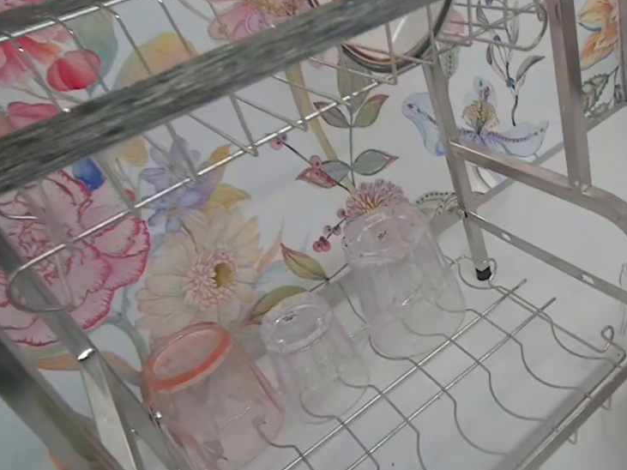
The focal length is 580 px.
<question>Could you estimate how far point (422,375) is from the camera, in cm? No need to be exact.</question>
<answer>approx. 51 cm</answer>
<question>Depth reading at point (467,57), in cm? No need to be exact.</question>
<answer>approx. 70 cm</answer>
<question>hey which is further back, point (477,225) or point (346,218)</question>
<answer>point (346,218)</answer>
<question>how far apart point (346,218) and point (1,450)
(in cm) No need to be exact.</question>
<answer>approx. 36 cm</answer>
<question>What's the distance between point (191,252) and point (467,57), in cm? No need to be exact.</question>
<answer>approx. 38 cm</answer>
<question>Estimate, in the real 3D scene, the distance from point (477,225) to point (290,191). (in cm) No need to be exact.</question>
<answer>approx. 21 cm</answer>
